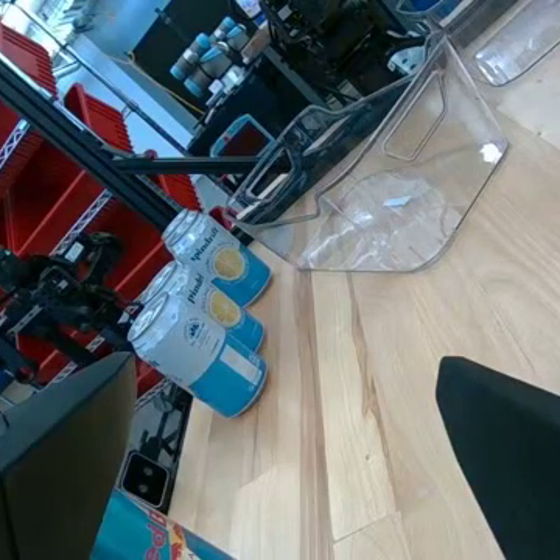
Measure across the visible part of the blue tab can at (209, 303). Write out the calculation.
Actual size ≈ 12.2 cm
Opposite edges: (152, 280), (261, 325)
Size in the image = √((261 − 152)² + (325 − 280)²) = 118 px
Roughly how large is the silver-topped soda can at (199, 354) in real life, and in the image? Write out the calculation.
Actual size ≈ 12.6 cm
Opposite edges: (142, 313), (256, 396)
Size in the image = √((256 − 142)² + (396 − 313)²) = 141 px
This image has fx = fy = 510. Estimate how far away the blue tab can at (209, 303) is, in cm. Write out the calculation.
Depth = focal length × actual size / size in the image = 510 × 12.2 / 118 = 52.7 cm
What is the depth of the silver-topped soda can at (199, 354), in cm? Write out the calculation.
Depth = focal length × actual size / size in the image = 510 × 12.6 / 141 = 45.6 cm
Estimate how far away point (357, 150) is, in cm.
67.6
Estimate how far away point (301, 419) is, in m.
0.384
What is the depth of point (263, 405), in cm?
44.0
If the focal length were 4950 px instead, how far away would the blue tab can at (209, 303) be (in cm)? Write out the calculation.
Depth = focal length × actual size / size in the image = 4950 × 12.2 / 118 = 511.8 cm
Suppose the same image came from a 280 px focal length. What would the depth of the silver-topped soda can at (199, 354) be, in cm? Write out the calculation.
Depth = focal length × actual size / size in the image = 280 × 12.6 / 141 = 25.0 cm
